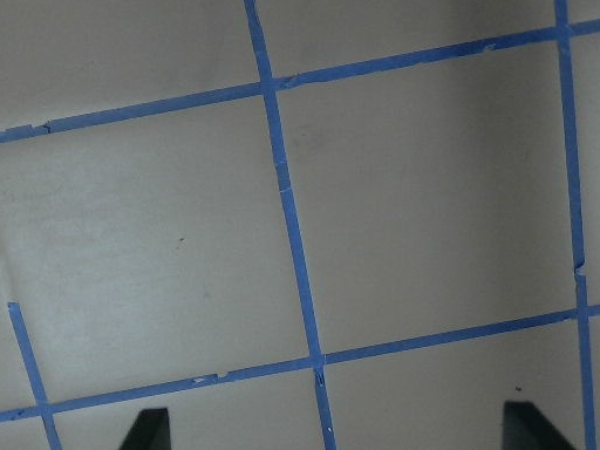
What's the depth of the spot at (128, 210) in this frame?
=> 17.6 inches or so.
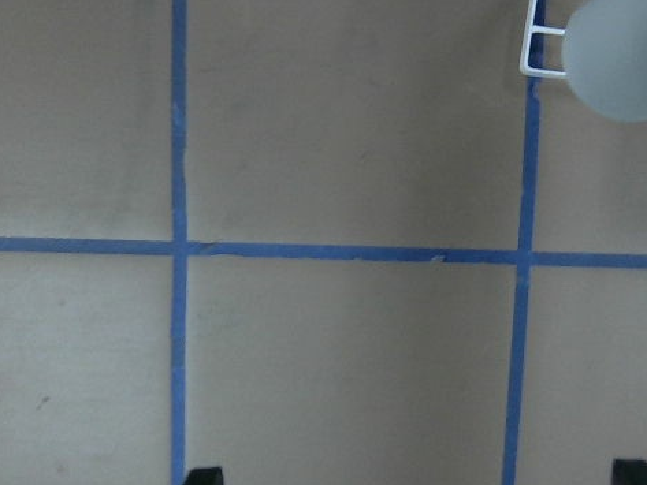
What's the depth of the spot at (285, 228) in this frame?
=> 17.3 inches or so.
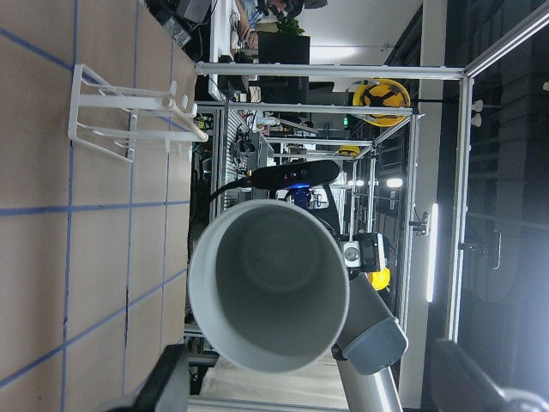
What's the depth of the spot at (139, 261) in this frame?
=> 38.8 inches or so.
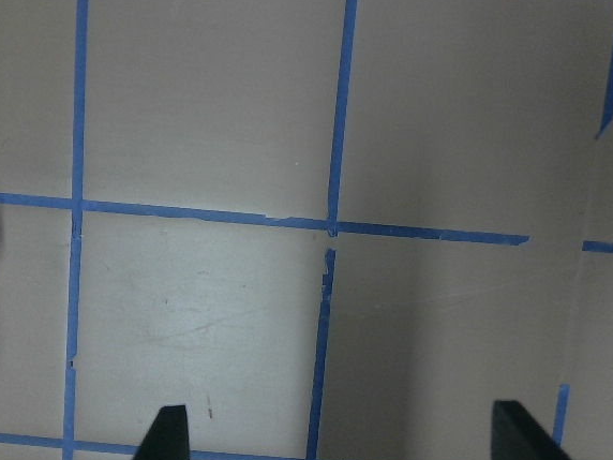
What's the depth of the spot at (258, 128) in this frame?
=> 18.0 inches or so.
